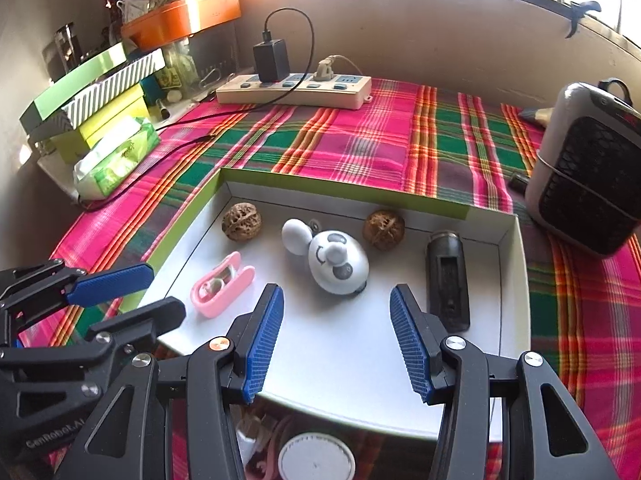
Q: After a 90-degree counterclockwise rotation of the image, is the white panda-faced toy positioned above or below the pink clip?
A: Above
Q: Suppose the pink clip and the white panda-faced toy switched positions. On which side of the white panda-faced toy would the pink clip then be, right or left?
A: Right
Q: If a second camera were placed far out along the first camera's view direction, facing back at it, which object would it see as more distant, the pink clip or the power strip?
A: The pink clip
